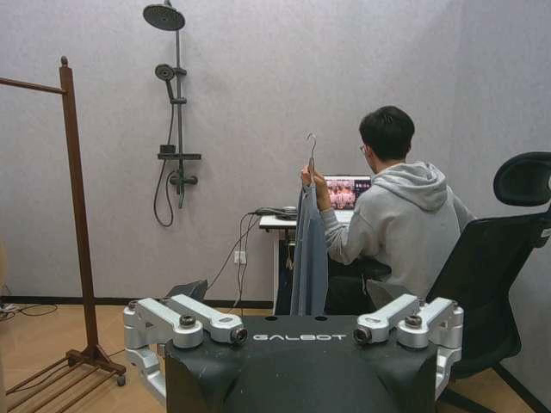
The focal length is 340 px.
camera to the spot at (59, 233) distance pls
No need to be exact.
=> The camera is separated from the spot at (59, 233) by 2.5 metres.
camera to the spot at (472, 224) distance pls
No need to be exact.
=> The camera is separated from the spot at (472, 224) by 1.0 metres.
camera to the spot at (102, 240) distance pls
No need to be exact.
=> The camera is separated from the spot at (102, 240) by 2.5 metres.
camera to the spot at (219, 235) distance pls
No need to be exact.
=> The camera is separated from the spot at (219, 235) by 2.4 metres.
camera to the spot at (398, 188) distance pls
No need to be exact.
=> The camera is separated from the spot at (398, 188) by 1.1 metres.
